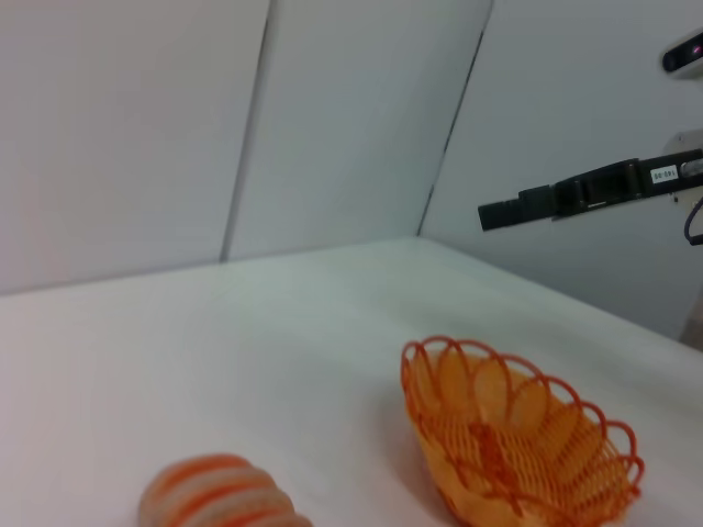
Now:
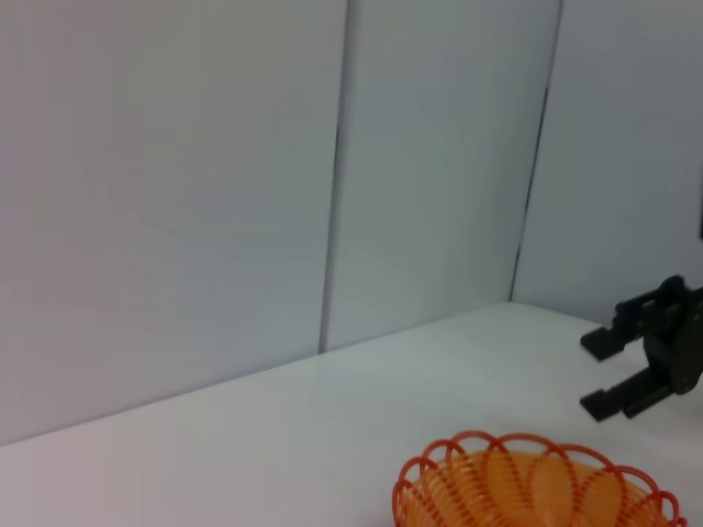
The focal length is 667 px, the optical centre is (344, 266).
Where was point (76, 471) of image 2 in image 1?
out of view
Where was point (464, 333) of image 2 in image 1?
[369, 261]
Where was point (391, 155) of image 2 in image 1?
[321, 65]
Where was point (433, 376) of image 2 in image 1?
[333, 298]
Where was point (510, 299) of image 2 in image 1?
[418, 234]
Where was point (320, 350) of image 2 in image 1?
[221, 259]
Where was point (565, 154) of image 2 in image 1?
[492, 96]
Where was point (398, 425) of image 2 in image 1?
[292, 341]
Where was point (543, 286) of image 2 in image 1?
[451, 225]
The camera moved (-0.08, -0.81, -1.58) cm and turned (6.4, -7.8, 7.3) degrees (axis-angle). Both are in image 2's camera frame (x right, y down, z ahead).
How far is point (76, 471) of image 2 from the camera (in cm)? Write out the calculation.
Match in image 1: out of view, so can't triangulate
Depth by eye ≈ 39.9 cm
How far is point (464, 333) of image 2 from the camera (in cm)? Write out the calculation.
Match in image 1: (369, 261)
Lens distortion: small
Without the rotation = (369, 261) rotated by (-6.4, 7.8, -7.3) degrees = (465, 327)
Parallax in y = 327 - 333 = -6 px, too small to triangulate
Depth by eye ≈ 76.3 cm
